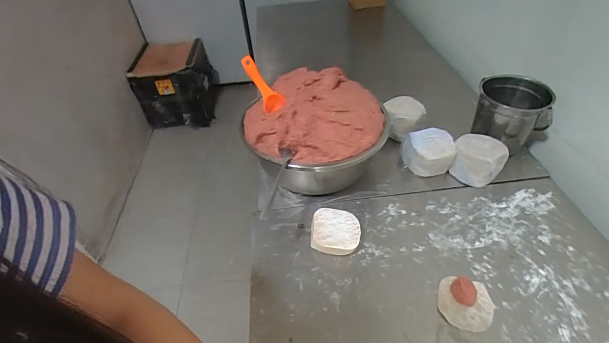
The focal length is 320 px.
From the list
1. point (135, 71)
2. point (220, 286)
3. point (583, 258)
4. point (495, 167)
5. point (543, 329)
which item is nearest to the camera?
point (543, 329)

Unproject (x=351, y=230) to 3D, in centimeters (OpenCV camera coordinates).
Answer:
(8.1, 10.3, 56.2)

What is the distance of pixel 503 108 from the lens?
2.069ft

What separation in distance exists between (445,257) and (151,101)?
6.834ft

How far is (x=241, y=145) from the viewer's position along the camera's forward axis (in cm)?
181.3

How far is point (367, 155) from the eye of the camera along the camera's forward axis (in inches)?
22.41

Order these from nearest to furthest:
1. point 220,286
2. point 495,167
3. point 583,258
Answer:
point 583,258
point 495,167
point 220,286

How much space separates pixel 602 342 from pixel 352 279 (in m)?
0.347

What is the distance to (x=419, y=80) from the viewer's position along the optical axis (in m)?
1.212

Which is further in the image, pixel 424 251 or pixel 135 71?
pixel 135 71

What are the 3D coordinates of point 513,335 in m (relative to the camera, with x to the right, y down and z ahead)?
(0.296, 0.232, 0.460)

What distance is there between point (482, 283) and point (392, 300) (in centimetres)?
14.8

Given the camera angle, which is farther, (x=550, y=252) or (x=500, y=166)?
(x=500, y=166)

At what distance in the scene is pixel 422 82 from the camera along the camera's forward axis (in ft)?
3.990

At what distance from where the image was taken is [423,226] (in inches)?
23.56

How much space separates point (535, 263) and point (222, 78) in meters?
2.670

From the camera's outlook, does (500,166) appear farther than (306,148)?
Yes

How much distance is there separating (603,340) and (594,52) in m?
0.466

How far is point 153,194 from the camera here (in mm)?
1906

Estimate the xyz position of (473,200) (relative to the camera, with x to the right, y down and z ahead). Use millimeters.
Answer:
(323, 55, 621)

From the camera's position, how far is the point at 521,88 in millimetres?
662

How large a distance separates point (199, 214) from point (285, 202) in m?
1.253

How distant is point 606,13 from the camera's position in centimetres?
51.4
